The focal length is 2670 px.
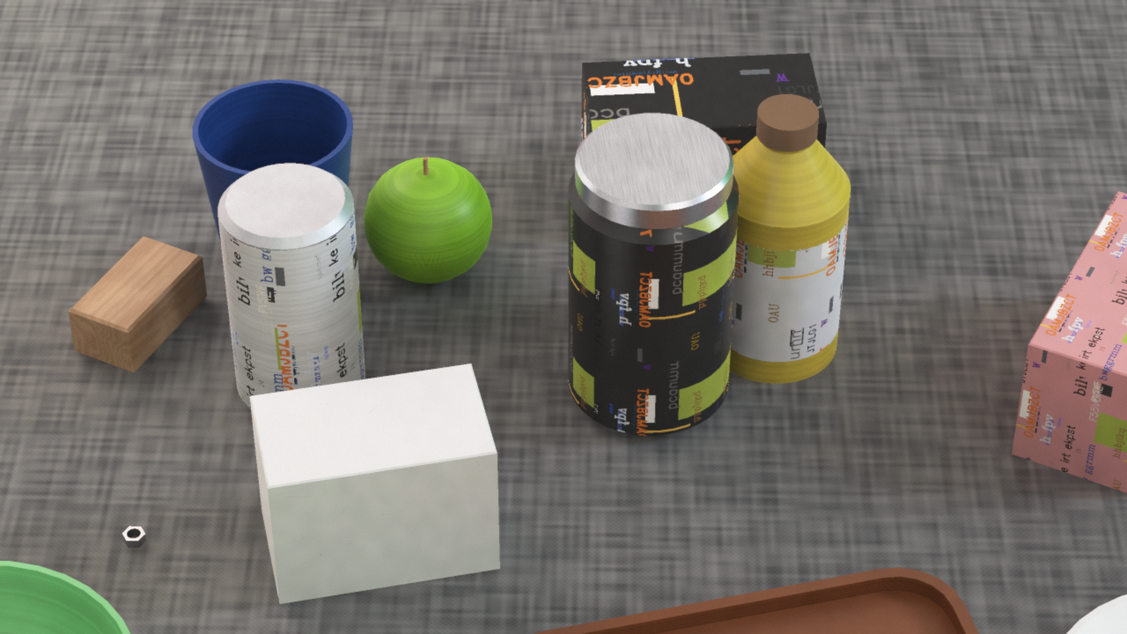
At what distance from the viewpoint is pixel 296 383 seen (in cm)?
133.0

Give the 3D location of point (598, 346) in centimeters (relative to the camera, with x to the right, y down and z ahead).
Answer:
(1.7, 1.4, 131.2)

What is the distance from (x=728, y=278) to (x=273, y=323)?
223 mm

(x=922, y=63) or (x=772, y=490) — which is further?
(x=922, y=63)

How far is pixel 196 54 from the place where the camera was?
1597mm

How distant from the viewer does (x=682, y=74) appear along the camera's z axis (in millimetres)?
1452

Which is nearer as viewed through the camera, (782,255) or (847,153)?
(782,255)

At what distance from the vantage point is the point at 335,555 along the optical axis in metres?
1.246

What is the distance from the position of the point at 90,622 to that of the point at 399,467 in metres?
0.156

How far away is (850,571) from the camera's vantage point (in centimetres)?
127.6

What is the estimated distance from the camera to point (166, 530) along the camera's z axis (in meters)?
1.297

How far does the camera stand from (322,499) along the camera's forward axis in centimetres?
122.1

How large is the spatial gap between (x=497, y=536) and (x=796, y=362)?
7.92 inches

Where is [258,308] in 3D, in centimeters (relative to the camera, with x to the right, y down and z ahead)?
(-14.9, -0.4, 130.2)

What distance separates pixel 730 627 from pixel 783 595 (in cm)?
2.9

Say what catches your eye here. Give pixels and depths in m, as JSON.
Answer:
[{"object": "nut", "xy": [134, 533], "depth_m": 1.293}, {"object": "jar", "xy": [651, 273], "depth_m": 1.269}]

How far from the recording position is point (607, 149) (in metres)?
1.280

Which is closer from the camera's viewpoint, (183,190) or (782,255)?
(782,255)
